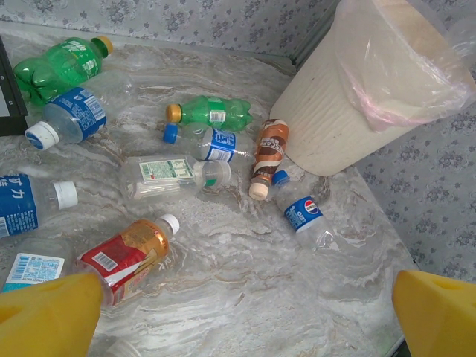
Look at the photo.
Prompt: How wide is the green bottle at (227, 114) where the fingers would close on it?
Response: about 5 centimeters

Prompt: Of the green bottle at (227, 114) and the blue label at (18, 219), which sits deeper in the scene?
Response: the green bottle

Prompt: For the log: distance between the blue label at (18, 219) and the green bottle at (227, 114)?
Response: about 34 centimeters

